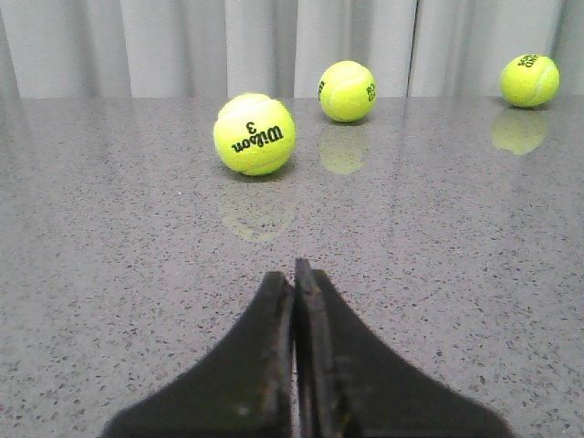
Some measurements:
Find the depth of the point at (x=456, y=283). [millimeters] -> Approximately 253 millimetres.
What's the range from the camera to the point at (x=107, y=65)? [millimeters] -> Depth: 650 millimetres.
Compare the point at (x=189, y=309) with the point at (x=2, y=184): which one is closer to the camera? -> The closer one is the point at (x=189, y=309).
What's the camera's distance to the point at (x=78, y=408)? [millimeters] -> That's 182 millimetres.
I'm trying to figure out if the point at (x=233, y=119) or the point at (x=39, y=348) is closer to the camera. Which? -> The point at (x=39, y=348).
